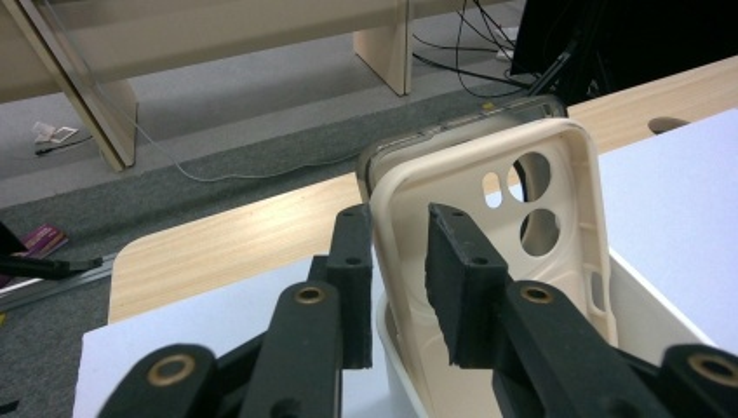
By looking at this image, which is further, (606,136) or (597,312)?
(606,136)

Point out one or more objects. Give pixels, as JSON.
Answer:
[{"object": "cream phone case", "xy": [505, 253]}]

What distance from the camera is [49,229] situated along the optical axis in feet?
3.99

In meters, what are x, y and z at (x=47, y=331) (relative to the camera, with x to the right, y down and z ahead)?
(-0.871, 0.333, 1.018)

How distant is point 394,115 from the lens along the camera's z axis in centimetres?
165.3

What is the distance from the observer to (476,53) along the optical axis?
199.3 cm

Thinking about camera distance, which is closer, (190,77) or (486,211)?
(486,211)

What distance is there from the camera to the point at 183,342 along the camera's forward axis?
23.7 cm

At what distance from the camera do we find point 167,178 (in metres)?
1.44

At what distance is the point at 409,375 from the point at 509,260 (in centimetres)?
5.0

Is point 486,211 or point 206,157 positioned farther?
point 206,157

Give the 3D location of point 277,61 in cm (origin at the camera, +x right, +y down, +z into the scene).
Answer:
(-50.6, -82.2, 209.9)

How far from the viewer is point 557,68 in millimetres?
1340

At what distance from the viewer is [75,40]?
1182mm

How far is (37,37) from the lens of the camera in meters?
1.11

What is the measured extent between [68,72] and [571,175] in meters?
1.54

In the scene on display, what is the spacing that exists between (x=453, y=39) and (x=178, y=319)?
2235 millimetres

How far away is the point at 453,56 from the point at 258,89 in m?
1.02
